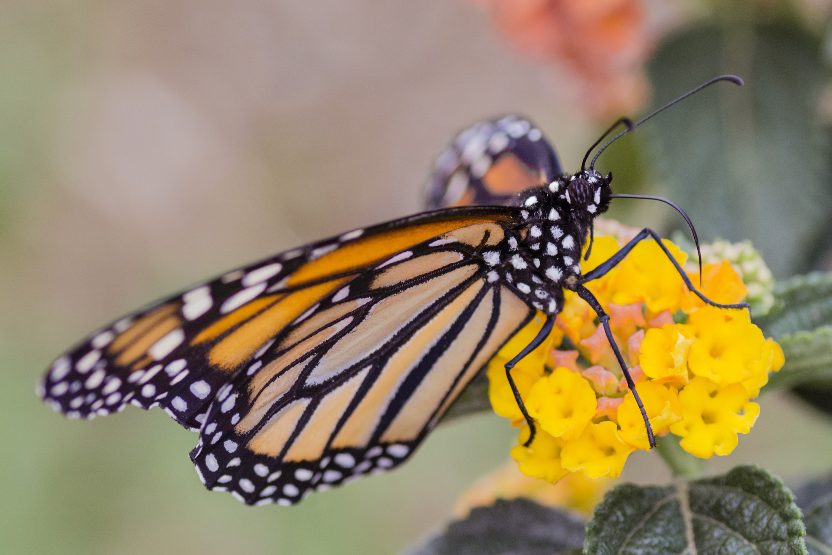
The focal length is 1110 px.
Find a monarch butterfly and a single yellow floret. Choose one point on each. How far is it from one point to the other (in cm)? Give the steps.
Monarch butterfly: pixel (353, 325), depth ≈ 11.5 cm
Single yellow floret: pixel (713, 417), depth ≈ 9.4 cm
Gap in the image plane ≈ 3.2 cm
Depth gap = 11.5 - 9.4 = 2.1 cm
Distance = √(gap in the image plane² + depth gap²) = √(3.2² + 2.1²) = 3.8 cm
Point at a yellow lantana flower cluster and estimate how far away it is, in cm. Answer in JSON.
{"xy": [658, 359], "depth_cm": 9.2}
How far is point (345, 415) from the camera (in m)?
0.118
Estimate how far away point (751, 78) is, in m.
0.140
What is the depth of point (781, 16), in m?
0.142
